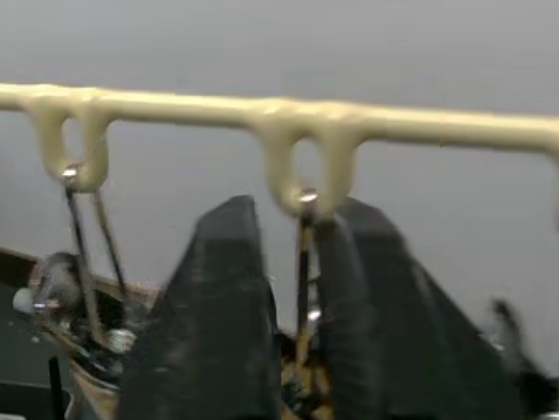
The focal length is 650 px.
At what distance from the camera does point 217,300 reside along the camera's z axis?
7.3 centimetres

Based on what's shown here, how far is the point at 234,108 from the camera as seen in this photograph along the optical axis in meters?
0.105

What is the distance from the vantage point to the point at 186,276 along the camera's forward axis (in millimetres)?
80

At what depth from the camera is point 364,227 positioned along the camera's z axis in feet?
0.297

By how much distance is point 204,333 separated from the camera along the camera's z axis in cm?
6.9
